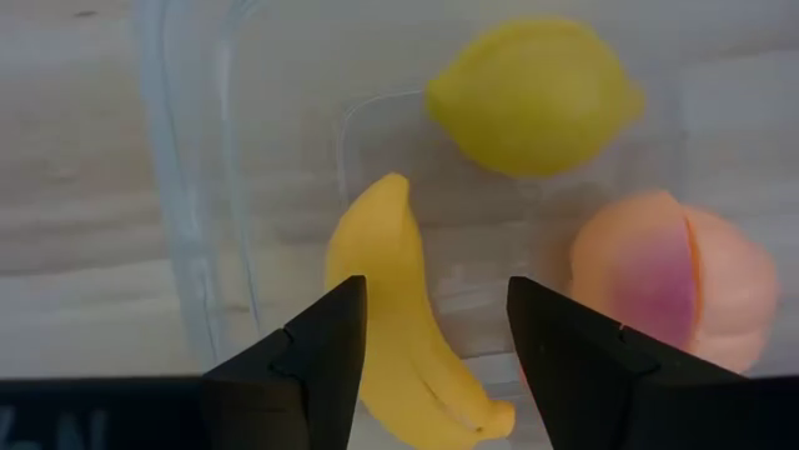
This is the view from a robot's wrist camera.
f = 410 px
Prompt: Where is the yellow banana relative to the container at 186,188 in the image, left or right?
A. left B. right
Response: B.

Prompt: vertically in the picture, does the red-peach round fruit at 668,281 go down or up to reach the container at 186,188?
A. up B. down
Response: A.

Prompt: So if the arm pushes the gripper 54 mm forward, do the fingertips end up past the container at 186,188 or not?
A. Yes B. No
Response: A.

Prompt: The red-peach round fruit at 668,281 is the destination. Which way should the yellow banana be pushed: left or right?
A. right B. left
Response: A.

